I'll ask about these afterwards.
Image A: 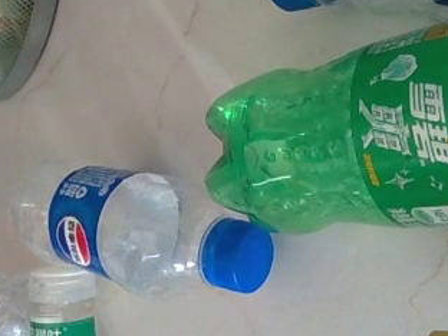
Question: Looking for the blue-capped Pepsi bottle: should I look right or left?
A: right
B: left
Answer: B: left

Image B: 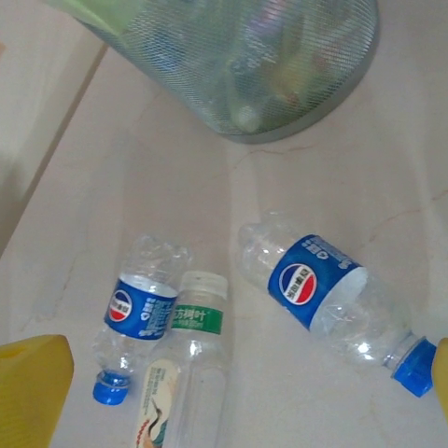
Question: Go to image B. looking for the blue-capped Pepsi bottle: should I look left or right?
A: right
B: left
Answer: B: left

